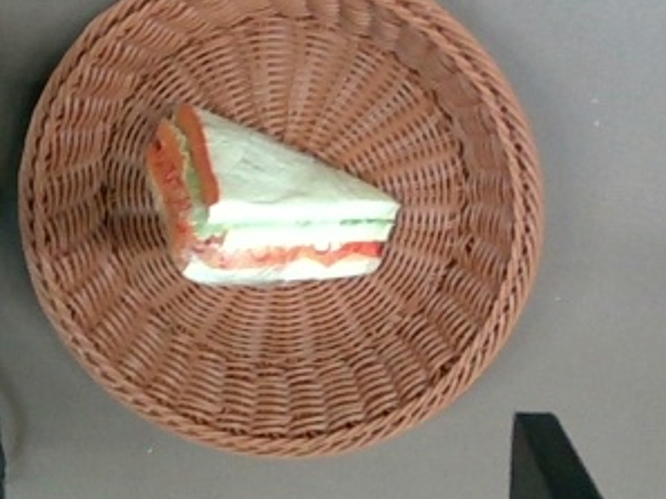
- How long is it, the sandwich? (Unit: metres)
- Approx. 0.136 meters
